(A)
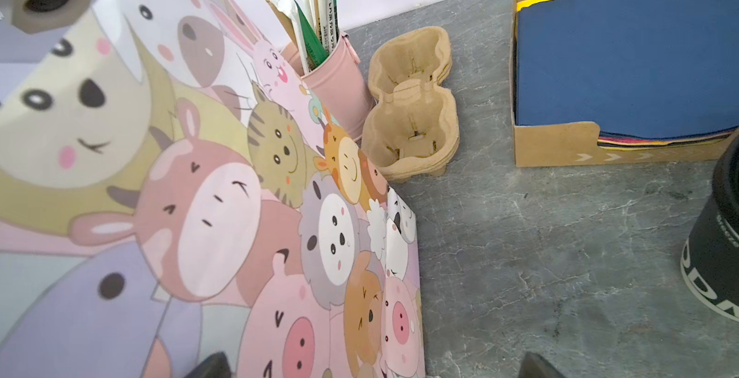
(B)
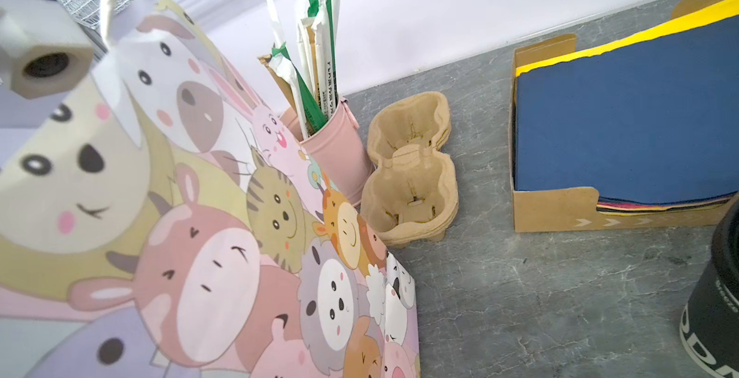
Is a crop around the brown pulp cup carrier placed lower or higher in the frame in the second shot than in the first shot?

Lower

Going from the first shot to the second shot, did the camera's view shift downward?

No

